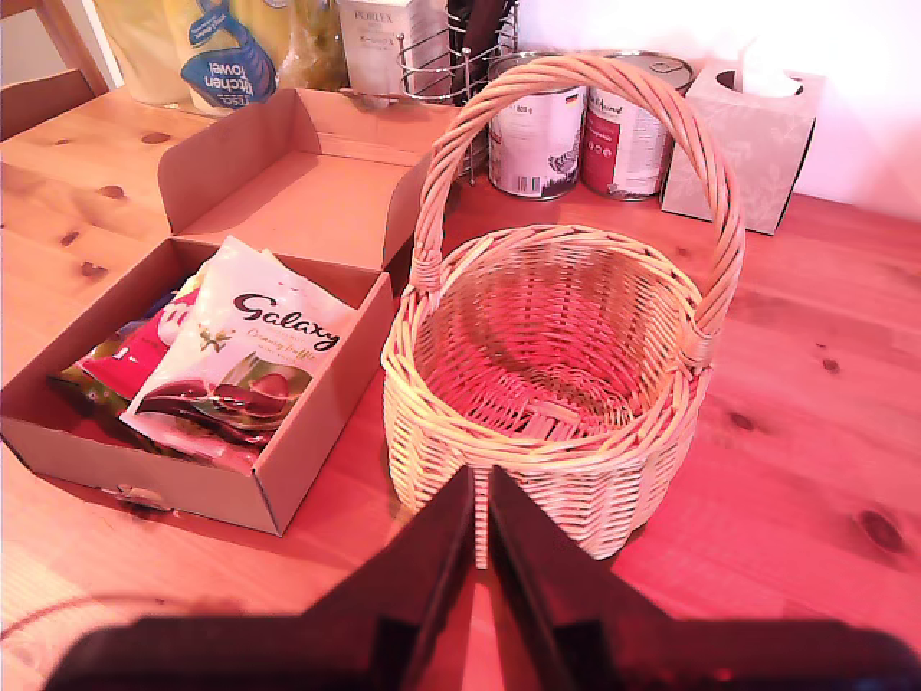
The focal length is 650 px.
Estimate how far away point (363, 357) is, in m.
0.480
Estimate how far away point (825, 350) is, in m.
0.518
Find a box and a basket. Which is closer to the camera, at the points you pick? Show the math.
Box: pixel (282, 166), depth ≈ 65.5 cm
Basket: pixel (549, 351), depth ≈ 49.4 cm
Depths: 49.4 < 65.5
Closer: basket
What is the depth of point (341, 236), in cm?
54.8
